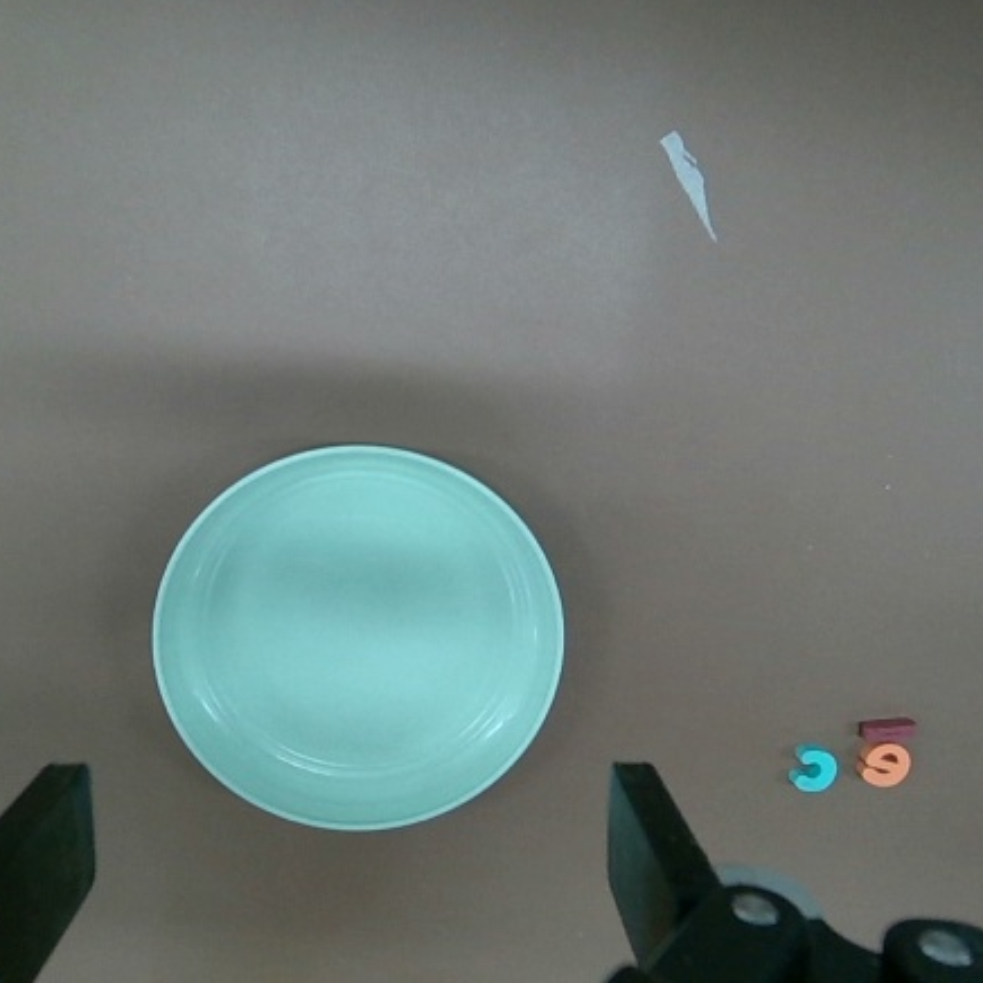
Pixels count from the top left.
Taking the blue plate at (359, 605) as reference, the paper scrap appears on the right side in the photo.
The vertical direction in the picture that takes the paper scrap to the blue plate at (359, 605) is down.
